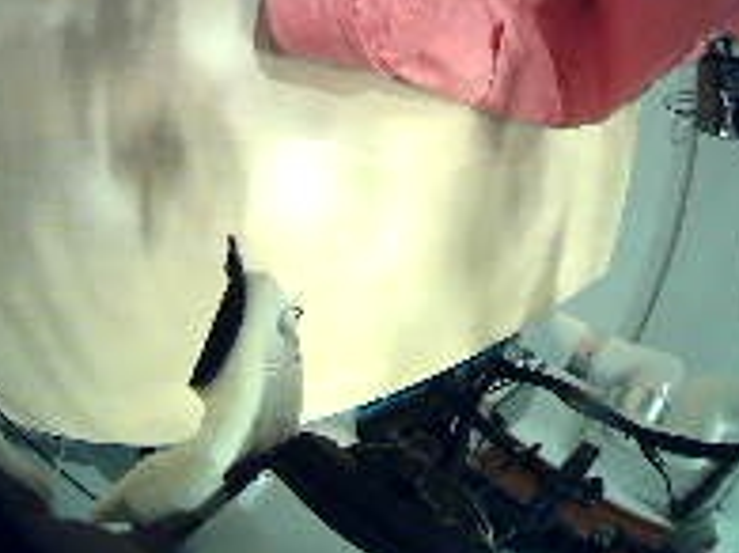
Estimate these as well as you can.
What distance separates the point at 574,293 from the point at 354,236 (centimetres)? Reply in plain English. Straight-line distance, the point at 574,293 to the point at 354,236: 57.6 centimetres.
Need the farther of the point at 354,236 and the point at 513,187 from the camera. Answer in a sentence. In this photo, of the point at 354,236 and the point at 513,187, the more distant one is the point at 513,187.
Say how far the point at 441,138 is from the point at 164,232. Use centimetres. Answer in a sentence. The direct distance between the point at 441,138 and the point at 164,232 works out to 20.5 centimetres.
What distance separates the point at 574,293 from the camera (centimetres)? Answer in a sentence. The estimated depth of the point at 574,293 from the camera is 55.4 centimetres.
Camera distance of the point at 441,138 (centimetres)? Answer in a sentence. As far as I can tell, the point at 441,138 is 20.3 centimetres from the camera.
